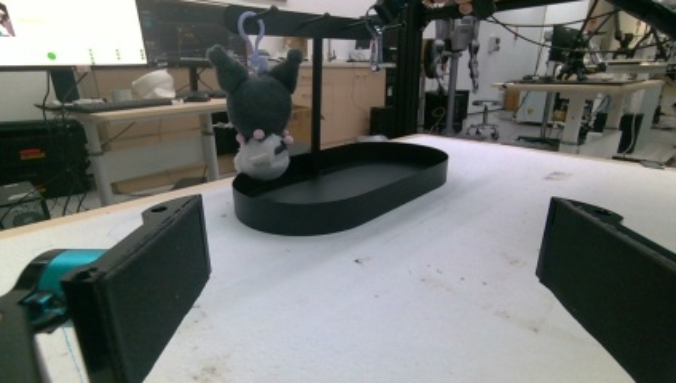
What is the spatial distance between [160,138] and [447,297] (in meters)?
2.390

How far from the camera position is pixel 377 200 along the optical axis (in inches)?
12.92

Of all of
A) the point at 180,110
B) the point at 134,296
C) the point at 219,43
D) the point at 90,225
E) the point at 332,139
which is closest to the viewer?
the point at 134,296

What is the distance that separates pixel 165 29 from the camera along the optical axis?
1.649m

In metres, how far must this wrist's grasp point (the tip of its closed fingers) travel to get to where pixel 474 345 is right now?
0.116

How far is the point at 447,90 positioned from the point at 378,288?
389.4 centimetres

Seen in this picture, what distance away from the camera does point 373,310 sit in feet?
0.676

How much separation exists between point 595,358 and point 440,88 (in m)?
3.778

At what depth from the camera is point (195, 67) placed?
5.968 ft

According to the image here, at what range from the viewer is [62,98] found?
143.4 centimetres

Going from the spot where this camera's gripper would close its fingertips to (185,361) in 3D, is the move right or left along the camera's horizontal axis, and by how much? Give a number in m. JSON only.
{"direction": "left", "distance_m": 0.085}

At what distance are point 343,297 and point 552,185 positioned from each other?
34.1 centimetres

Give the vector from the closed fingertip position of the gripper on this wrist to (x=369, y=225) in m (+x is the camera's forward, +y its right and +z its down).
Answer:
(0.205, 0.018, 0.024)

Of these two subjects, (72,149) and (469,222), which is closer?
(469,222)

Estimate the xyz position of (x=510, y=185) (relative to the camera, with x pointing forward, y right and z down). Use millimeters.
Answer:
(426, 213, -7)

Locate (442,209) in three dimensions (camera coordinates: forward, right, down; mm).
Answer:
(354, 106, 19)

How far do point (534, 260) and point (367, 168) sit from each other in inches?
10.87

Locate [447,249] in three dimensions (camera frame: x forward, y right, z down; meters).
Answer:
(0.275, 0.086, 0.046)

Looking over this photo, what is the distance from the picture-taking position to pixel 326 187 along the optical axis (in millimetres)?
423

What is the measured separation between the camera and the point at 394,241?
0.289 metres

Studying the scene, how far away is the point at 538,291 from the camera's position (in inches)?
8.78

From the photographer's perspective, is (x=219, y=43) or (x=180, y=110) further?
(x=219, y=43)

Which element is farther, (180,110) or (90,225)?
(180,110)

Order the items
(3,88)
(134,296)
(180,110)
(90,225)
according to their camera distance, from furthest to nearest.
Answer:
(3,88)
(180,110)
(90,225)
(134,296)

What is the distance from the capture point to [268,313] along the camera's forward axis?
0.204 metres

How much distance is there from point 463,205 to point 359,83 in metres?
3.208

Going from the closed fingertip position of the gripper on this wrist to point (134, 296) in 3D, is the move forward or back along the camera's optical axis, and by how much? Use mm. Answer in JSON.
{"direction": "back", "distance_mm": 50}
